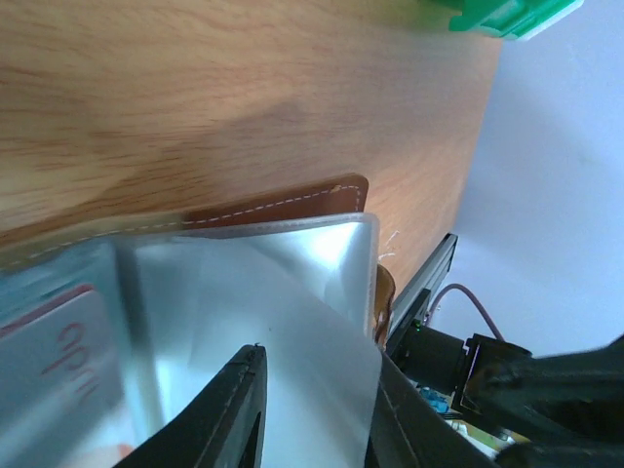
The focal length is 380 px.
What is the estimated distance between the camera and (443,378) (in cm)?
39.2

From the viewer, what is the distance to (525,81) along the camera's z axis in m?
0.552

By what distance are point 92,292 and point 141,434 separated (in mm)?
46

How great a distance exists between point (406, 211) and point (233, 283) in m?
0.242

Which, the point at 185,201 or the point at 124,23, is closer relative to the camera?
the point at 124,23

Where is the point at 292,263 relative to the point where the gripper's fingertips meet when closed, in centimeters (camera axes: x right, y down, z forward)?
(-0.5, -2.5, 0.3)

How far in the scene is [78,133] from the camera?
0.237 feet

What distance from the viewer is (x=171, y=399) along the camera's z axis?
0.329ft

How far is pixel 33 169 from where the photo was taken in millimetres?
67

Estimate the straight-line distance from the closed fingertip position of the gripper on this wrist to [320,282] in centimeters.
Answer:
2.2

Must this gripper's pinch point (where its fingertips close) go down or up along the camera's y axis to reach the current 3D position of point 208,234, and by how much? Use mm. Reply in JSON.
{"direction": "up", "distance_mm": 33}

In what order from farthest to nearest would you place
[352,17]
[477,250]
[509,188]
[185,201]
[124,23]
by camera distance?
[477,250], [509,188], [352,17], [185,201], [124,23]

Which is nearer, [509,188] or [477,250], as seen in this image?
[509,188]

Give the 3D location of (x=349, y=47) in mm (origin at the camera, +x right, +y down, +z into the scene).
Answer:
(16, -75, 154)

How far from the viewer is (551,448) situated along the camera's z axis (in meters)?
0.088

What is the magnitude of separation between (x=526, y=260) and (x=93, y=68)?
27.58 inches

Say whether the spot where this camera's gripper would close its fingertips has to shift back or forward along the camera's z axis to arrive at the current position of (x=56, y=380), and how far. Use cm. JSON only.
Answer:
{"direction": "back", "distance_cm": 2.7}

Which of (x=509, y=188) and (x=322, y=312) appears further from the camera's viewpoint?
(x=509, y=188)

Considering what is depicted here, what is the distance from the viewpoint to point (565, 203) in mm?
579

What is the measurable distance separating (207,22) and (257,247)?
5.5cm

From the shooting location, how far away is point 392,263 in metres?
0.322

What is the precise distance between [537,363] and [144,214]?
112 millimetres

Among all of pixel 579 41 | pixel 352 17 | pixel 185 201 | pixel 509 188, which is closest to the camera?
pixel 185 201

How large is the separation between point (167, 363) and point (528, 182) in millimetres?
634

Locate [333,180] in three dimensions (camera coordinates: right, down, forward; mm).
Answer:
(12, -23, 177)

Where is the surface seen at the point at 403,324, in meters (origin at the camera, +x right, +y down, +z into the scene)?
(0.103, 0.102, 0.416)

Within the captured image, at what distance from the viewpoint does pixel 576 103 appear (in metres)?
0.533
